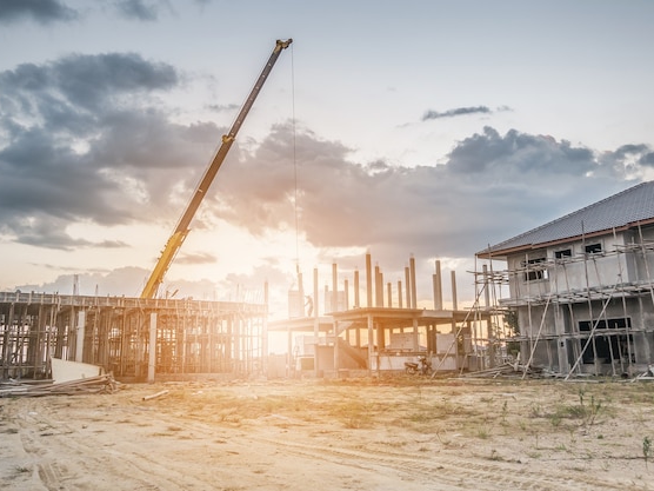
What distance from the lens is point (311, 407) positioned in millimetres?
14928

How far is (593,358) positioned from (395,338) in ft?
54.4

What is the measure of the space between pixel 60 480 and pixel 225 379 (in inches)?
1051

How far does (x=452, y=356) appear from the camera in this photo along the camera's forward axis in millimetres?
35957

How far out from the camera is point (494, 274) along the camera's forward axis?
1199 inches

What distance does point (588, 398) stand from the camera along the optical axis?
51.0 ft

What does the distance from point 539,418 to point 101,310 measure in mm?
25893

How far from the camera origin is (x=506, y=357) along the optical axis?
3585 centimetres

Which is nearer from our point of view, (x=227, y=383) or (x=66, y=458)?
(x=66, y=458)

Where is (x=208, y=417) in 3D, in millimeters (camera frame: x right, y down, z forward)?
(-2941, 4276, 13625)

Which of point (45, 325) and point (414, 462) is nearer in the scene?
point (414, 462)

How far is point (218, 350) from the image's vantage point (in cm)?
3491

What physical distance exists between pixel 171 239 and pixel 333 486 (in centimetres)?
2664

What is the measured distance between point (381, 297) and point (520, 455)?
54178 mm

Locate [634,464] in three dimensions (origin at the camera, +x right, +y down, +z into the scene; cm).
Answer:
(410, 292, 722)

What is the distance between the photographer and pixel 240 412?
1438 cm

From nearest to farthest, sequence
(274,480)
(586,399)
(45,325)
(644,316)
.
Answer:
1. (274,480)
2. (586,399)
3. (644,316)
4. (45,325)

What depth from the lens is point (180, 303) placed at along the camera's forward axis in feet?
107

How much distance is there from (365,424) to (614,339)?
1959 cm

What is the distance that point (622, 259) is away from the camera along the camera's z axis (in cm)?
2507

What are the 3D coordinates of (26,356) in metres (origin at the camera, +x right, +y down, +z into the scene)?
(-18.32, 6.74, 33.52)

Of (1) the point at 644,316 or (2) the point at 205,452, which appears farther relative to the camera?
(1) the point at 644,316

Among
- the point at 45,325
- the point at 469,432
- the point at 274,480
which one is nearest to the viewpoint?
the point at 274,480
